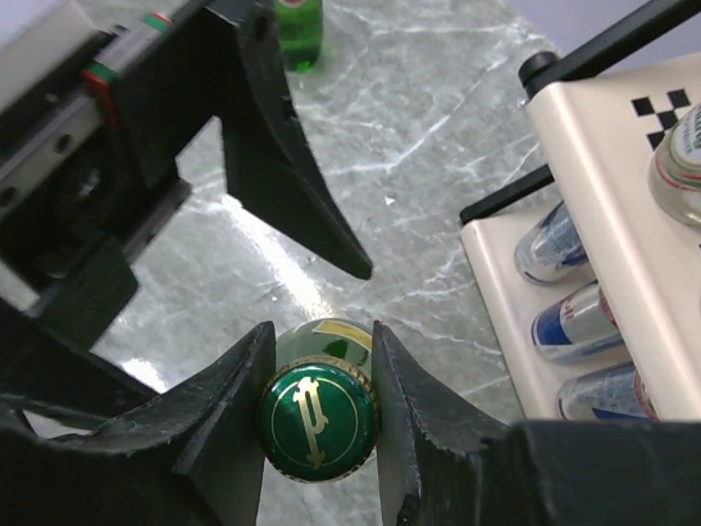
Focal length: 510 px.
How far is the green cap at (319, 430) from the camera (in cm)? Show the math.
Actual size: about 2.7 cm
Endpoints: (319, 357), (319, 481)
Apparent size = 481 - 357 = 124 px
Distance from the camera = focal length * actual size / apparent size = 510 * 2.7 / 124 = 11.1 cm
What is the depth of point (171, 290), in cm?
51.1
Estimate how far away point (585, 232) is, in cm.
29.7
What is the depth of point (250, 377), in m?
0.111
